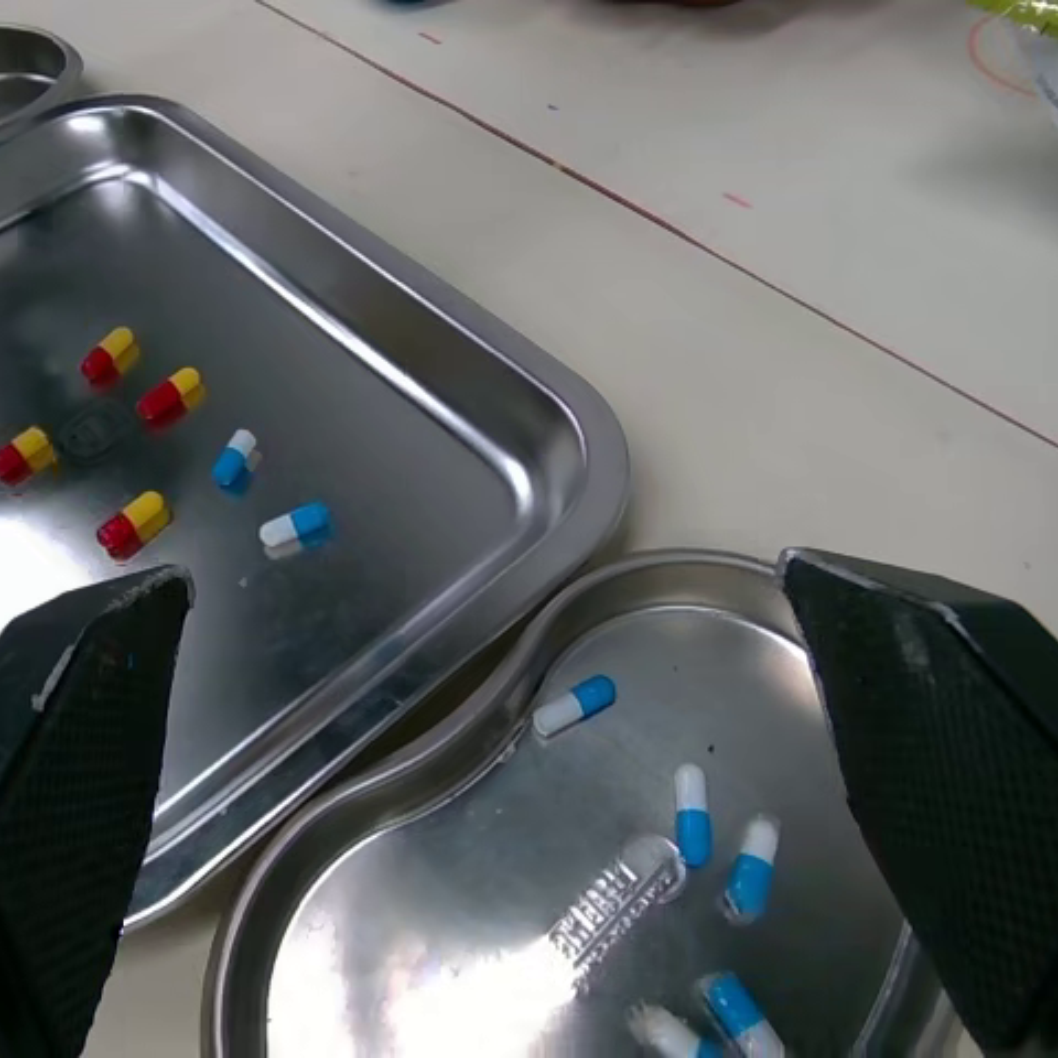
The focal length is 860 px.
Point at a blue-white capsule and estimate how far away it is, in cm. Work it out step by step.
Location: (693, 799)
Endpoints: (693, 765), (693, 867)
Size in the image = 867 − 765 = 102 px
Physical size ≈ 2.3 cm
Distance from the camera = focal length × physical size / size in the image = 860 × 2.3 / 102 = 19.4 cm
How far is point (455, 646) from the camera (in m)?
0.208
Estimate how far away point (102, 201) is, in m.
0.361
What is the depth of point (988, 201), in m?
0.314
